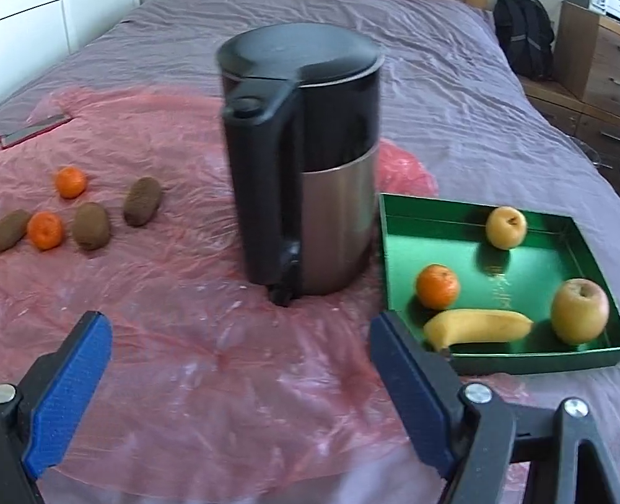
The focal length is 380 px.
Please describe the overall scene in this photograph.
A black and metallic kettle-like jug stands on a thin pink plastic sheet spread over a bed with a greyish-purple cover. Brown kiwis and small orange citrus fruits lie to its left, while a green tray to its right holds a banana, an orange citrus fruit and two pale, round fruits. Two gripper fingers with blue pads are visible in the foreground.
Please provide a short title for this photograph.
Jug and Assorted Fruit on a Bed
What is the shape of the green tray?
Rectangular
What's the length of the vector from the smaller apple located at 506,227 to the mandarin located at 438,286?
14.0 centimetres
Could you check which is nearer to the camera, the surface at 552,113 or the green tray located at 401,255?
the green tray located at 401,255
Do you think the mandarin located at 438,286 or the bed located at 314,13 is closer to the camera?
the mandarin
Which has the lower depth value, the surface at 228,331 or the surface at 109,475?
the surface at 109,475
